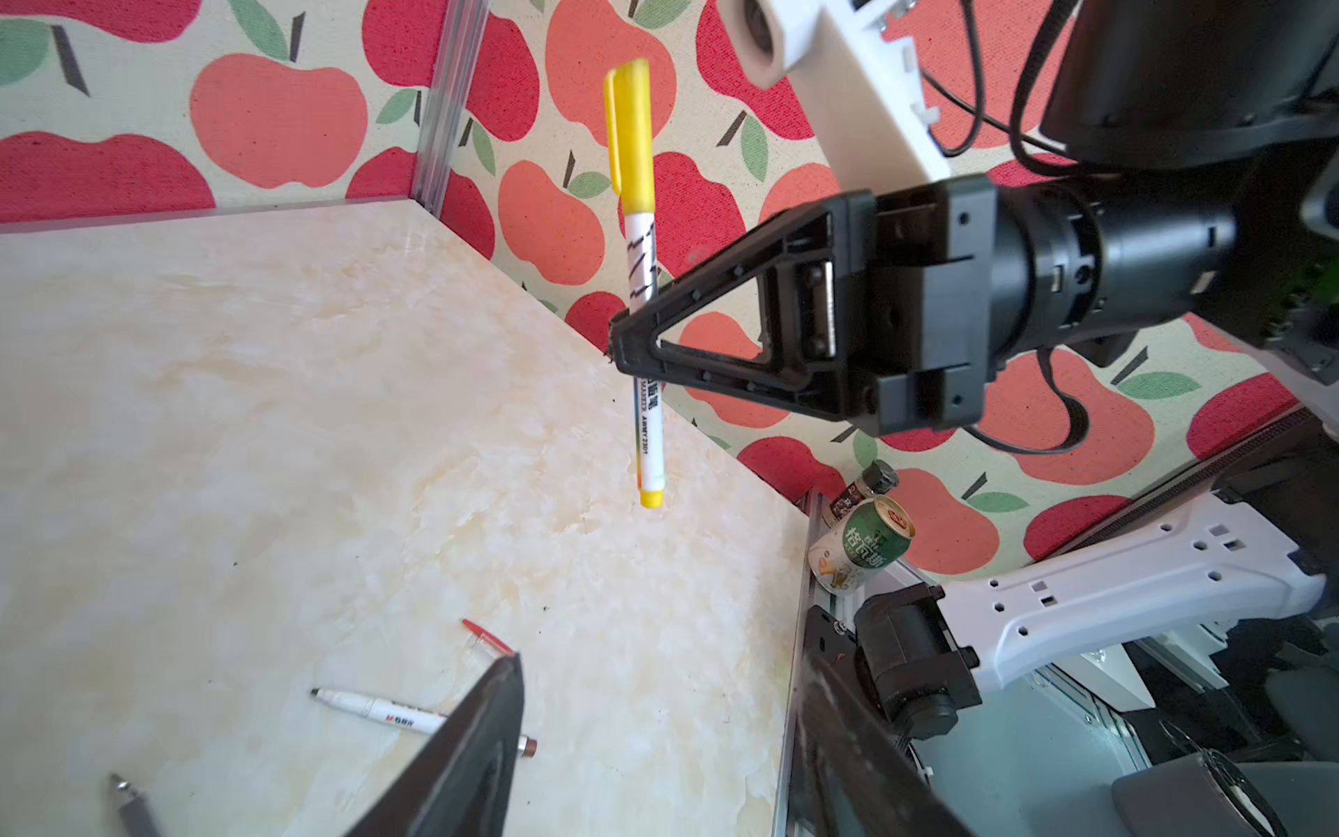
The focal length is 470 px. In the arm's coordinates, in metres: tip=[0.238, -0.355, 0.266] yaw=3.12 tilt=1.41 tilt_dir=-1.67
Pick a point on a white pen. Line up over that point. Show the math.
White pen: pixel (392, 713)
Where the gripper would land: below the picture
Gap right in the picture ≈ -0.046 m
Gap up in the picture ≈ 0.077 m
Picture right, in the arm's axes = (cos(yaw), sin(yaw)) = (cos(3.12), sin(3.12)) = (-1.000, 0.022)
Picture up, in the arm's axes = (-sin(yaw), cos(yaw)) = (-0.022, -1.000)
Move = gap right × picture right + gap up × picture up = -0.046 × (-1.000, 0.022) + 0.077 × (-0.022, -1.000) = (0.044, -0.078) m
Goal = tip + move = (0.238, -0.355) + (0.044, -0.078) = (0.282, -0.433) m
Distance to move = √(0.044² + (-0.078)²) = 0.090 m
Already lined up (within 0.02 m)? 0.090 ≥ 0.02, so no
